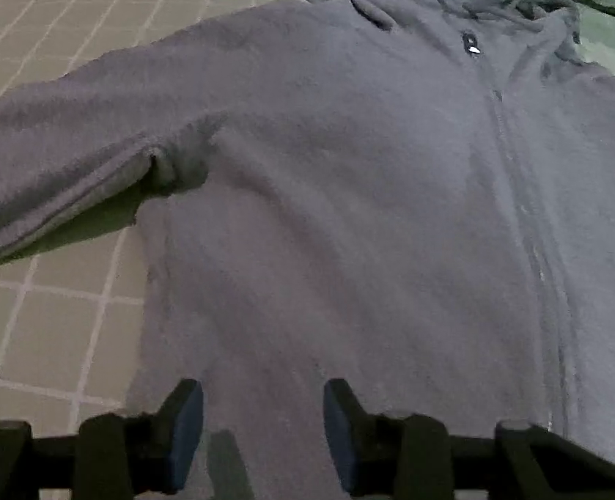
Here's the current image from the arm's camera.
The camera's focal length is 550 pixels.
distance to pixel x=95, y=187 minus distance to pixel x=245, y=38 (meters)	-0.105
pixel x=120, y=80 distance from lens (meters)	0.305
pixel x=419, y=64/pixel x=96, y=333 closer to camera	pixel x=96, y=333
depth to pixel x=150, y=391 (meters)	0.190
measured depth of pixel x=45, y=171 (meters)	0.245
